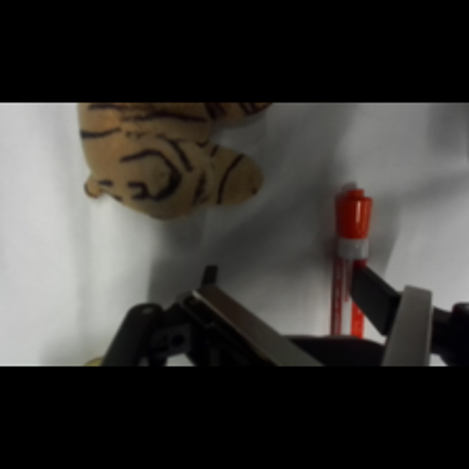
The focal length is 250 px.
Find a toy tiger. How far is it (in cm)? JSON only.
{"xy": [168, 158], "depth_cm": 7.9}
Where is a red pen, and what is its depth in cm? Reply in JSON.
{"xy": [348, 256], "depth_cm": 15.9}
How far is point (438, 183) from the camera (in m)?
0.159
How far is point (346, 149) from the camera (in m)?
0.152
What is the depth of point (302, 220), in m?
0.161
